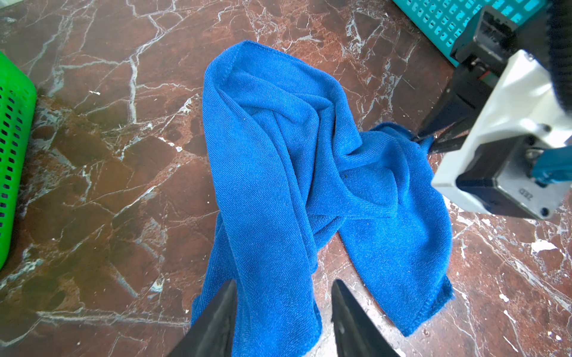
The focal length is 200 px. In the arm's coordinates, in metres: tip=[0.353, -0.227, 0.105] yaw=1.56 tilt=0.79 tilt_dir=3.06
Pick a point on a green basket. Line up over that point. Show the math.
Green basket: pixel (441, 17)
Where the gripper would land: (277, 277)
Gap right in the picture ~ 0.196 m
Gap up in the picture ~ 0.264 m
Picture right, in the arm's axes = (cos(yaw), sin(yaw)) = (cos(1.56), sin(1.56)) = (0.011, 1.000)
Picture up, in the arm's axes = (-sin(yaw), cos(yaw)) = (-1.000, 0.011)
Move = gap right * picture right + gap up * picture up = 0.196 * (0.011, 1.000) + 0.264 * (-1.000, 0.011) = (-0.262, 0.199) m
Goal = tip + move = (0.353, -0.227) + (-0.262, 0.199) = (0.091, -0.028) m
Length of the move = sqrt((-0.262)**2 + 0.199**2) = 0.329 m
Lined up before moving (within 0.02 m)? 0.329 >= 0.02, so no
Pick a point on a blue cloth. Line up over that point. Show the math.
Blue cloth: pixel (308, 179)
Where the gripper would land: (277, 277)
Gap right in the picture ~ 0.029 m
Gap up in the picture ~ 0.076 m
Picture right, in the arm's axes = (cos(yaw), sin(yaw)) = (cos(1.56), sin(1.56)) = (0.011, 1.000)
Picture up, in the arm's axes = (-sin(yaw), cos(yaw)) = (-1.000, 0.011)
Move = gap right * picture right + gap up * picture up = 0.029 * (0.011, 1.000) + 0.076 * (-1.000, 0.011) = (-0.076, 0.030) m
Goal = tip + move = (0.353, -0.227) + (-0.076, 0.030) = (0.277, -0.197) m
Length of the move = sqrt((-0.076)**2 + 0.030**2) = 0.082 m
Lined up before moving (within 0.02 m)? 0.082 >= 0.02, so no
